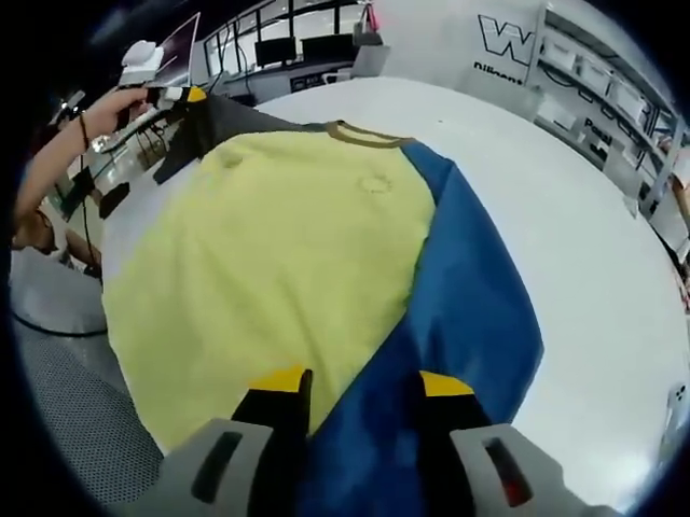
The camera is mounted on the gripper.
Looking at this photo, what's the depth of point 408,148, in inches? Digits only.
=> 10.5
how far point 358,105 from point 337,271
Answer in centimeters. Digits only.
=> 44.8
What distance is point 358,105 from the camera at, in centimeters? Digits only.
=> 41.2
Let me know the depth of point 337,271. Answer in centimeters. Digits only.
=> 15.7
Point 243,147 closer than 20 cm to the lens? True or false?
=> false
